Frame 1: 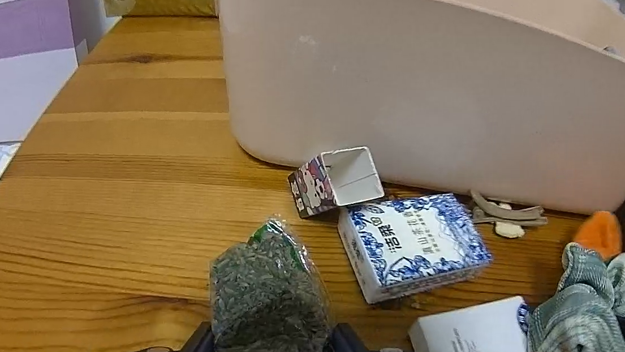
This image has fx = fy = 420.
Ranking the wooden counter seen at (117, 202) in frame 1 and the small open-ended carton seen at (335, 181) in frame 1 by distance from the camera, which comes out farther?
The wooden counter
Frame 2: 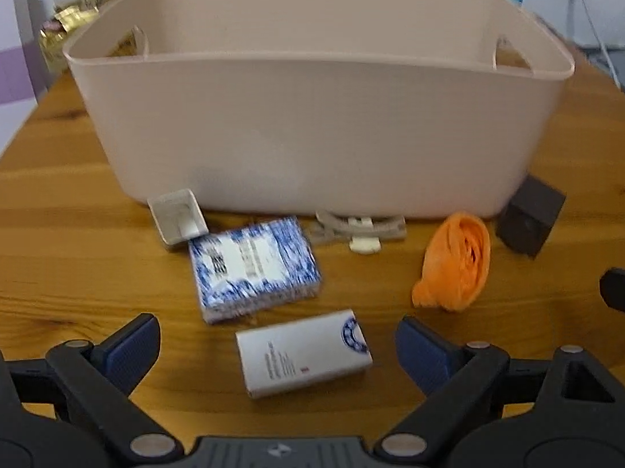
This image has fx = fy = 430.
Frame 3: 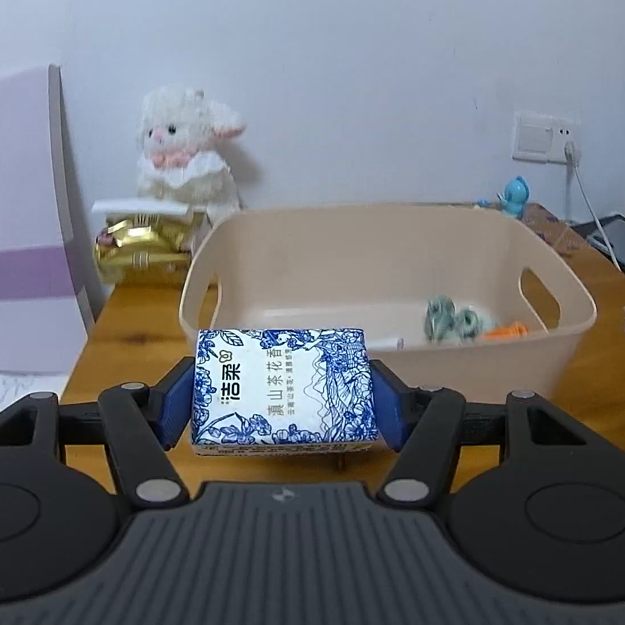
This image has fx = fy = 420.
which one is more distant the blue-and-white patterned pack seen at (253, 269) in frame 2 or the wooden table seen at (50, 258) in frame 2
The wooden table
